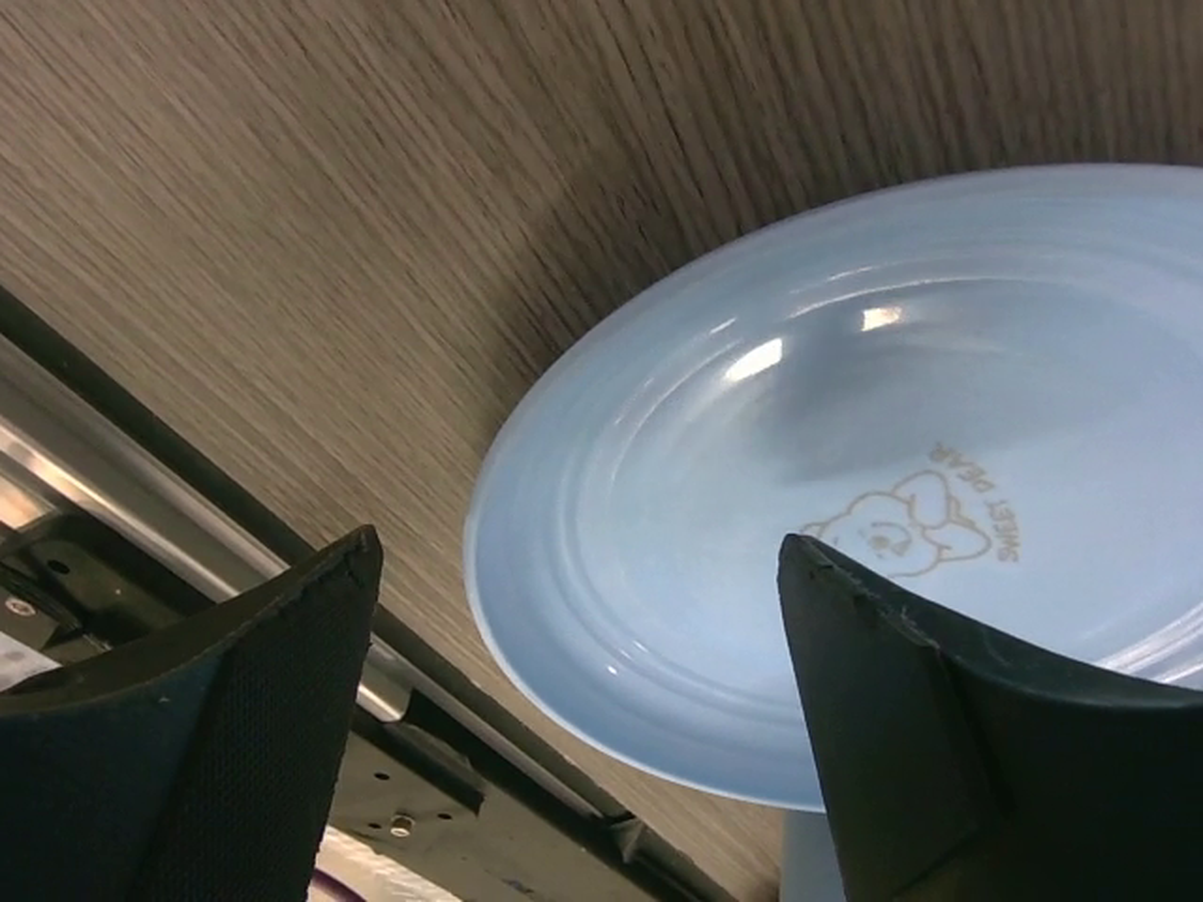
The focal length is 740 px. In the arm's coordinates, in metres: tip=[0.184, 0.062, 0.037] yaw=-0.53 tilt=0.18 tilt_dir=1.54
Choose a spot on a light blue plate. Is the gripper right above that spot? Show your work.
Light blue plate: at (942, 376)
Where the gripper would land: (596, 466)
Gap right in the picture ≈ 0.069 m
Gap up in the picture ≈ 0.028 m
Picture right, in the arm's axes = (cos(yaw), sin(yaw)) = (cos(-0.53), sin(-0.53)) = (0.863, -0.506)
Picture up, in the arm's axes = (-sin(yaw), cos(yaw)) = (0.506, 0.863)
Move = gap right × picture right + gap up × picture up = 0.069 × (0.863, -0.506) + 0.028 × (0.506, 0.863) = (0.074, -0.011) m
Target = tip + move = (0.184, 0.062) + (0.074, -0.011) = (0.258, 0.051) m
Length of the move = √(0.074² + (-0.011)²) = 0.075 m
Lined up (within 0.02 m)? 0.075 ≥ 0.02, so no
